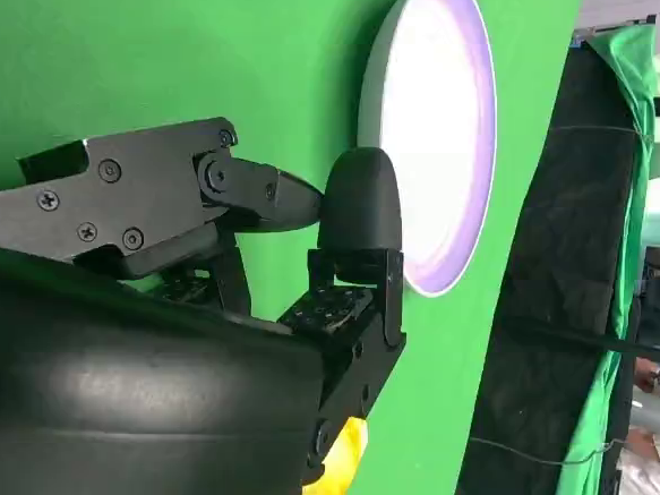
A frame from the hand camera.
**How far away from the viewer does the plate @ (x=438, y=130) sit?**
~28.0 cm

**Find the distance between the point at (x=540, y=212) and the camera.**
~76.2 cm

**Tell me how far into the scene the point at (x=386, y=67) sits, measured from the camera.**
~19.4 cm

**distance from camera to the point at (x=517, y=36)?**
~38.3 cm

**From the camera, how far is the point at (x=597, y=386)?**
~63.9 cm

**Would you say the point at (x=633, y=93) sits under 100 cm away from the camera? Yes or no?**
Yes

